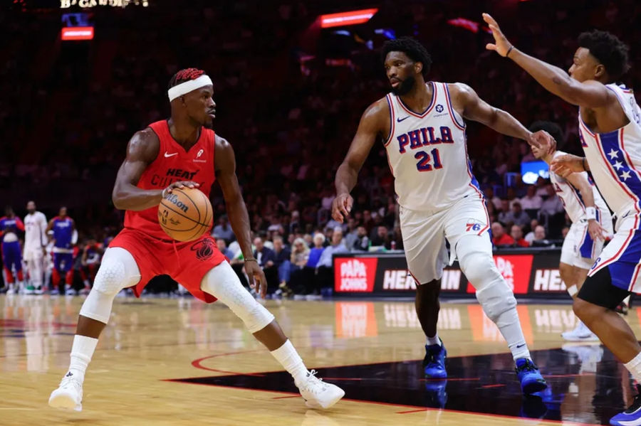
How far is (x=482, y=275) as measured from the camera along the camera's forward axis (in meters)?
6.12

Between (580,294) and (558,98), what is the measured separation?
1935 centimetres

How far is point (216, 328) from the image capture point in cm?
1159

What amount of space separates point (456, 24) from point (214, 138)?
2272 centimetres

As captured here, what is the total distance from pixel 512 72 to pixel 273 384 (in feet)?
67.8

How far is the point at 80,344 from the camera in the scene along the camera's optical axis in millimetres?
5340

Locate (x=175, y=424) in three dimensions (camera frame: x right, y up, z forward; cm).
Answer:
(-80, -117, 492)

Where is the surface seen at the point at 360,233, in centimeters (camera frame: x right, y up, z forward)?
(88, -46, 1967)

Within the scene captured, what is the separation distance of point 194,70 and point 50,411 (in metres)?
2.37

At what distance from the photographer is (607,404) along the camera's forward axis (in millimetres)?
5461

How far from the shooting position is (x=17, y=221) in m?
22.9

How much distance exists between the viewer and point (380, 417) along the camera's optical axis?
5109 mm

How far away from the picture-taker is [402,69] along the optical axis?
6.66m

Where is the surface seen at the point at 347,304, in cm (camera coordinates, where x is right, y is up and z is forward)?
(51, -174, 1683)

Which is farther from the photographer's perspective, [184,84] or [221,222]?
[221,222]

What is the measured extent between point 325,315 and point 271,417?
8.96 m

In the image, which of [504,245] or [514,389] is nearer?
[514,389]

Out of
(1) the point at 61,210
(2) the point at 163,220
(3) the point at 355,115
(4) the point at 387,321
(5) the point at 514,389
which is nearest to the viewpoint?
(2) the point at 163,220

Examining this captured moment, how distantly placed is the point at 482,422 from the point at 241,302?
1654 millimetres

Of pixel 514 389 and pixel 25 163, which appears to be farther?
pixel 25 163

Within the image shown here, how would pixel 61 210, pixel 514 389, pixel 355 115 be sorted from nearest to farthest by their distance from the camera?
pixel 514 389
pixel 61 210
pixel 355 115

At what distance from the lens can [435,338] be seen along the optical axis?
7098mm

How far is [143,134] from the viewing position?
225 inches
